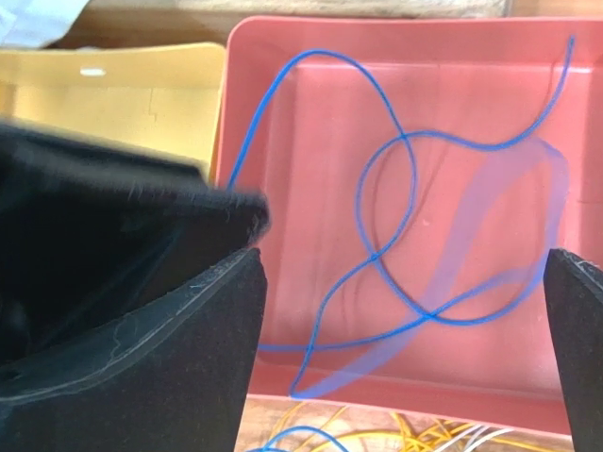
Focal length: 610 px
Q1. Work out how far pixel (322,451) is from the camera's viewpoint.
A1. 33.7 centimeters

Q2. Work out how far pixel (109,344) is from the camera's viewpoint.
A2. 9.5 centimeters

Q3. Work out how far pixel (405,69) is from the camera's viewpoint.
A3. 33.6 centimeters

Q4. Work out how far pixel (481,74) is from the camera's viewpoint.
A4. 32.1 centimeters

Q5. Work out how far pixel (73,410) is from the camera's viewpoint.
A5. 7.3 centimeters

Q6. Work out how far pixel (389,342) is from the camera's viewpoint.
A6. 32.8 centimeters

